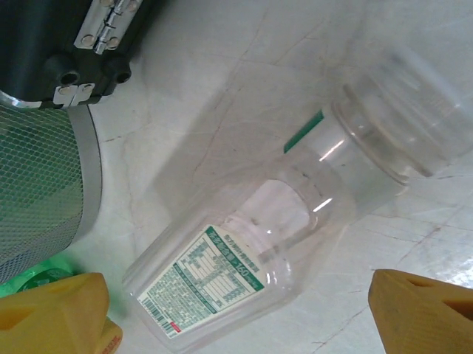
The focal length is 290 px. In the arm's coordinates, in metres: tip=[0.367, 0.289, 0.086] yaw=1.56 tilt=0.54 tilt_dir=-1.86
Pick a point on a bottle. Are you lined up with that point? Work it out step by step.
Bottle: at (253, 237)
Going straight down, the gripper lands at: (254, 267)
Gap right in the picture: about -0.001 m
Gap up in the picture: about 0.010 m
Picture right, in the arm's axes = (cos(yaw), sin(yaw)) = (cos(1.56), sin(1.56)) = (0.011, 1.000)
Picture up, in the arm's axes = (-sin(yaw), cos(yaw)) = (-1.000, 0.011)
Move = gap right * picture right + gap up * picture up = -0.001 * (0.011, 1.000) + 0.010 * (-1.000, 0.011) = (-0.010, -0.001) m
Target = tip + move = (0.367, 0.289) + (-0.010, -0.001) = (0.357, 0.288) m
Distance to move = sqrt((-0.010)^2 + (-0.001)^2) = 0.010 m
Lined up (within 0.02 m)? 0.010 < 0.02, so yes
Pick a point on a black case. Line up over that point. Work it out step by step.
Black case: at (41, 62)
Going straight down, the gripper lands at: (254, 267)
Gap right in the picture: about -0.102 m
Gap up in the picture: about 0.072 m
Picture right, in the arm's axes = (cos(yaw), sin(yaw)) = (cos(1.56), sin(1.56)) = (0.011, 1.000)
Picture up, in the arm's axes = (-sin(yaw), cos(yaw)) = (-1.000, 0.011)
Move = gap right * picture right + gap up * picture up = -0.102 * (0.011, 1.000) + 0.072 * (-1.000, 0.011) = (-0.073, -0.101) m
Target = tip + move = (0.367, 0.289) + (-0.073, -0.101) = (0.294, 0.188) m
Distance to move = sqrt((-0.073)^2 + (-0.101)^2) = 0.125 m
Lined up to begin with (within 0.02 m)? 0.125 >= 0.02, so no
